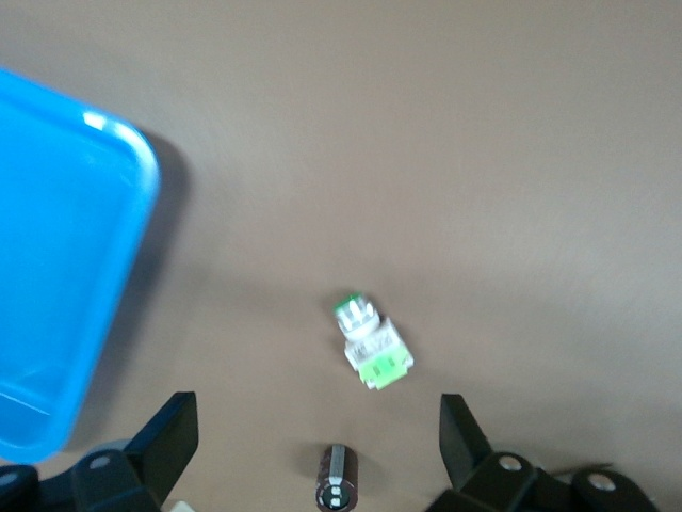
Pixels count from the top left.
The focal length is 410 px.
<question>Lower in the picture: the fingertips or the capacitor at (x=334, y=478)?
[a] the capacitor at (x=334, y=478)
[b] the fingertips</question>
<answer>[a]</answer>
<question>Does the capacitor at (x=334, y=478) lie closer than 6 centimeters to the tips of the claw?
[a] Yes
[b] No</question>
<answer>[b]</answer>
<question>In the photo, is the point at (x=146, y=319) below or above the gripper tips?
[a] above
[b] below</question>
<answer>[a]</answer>
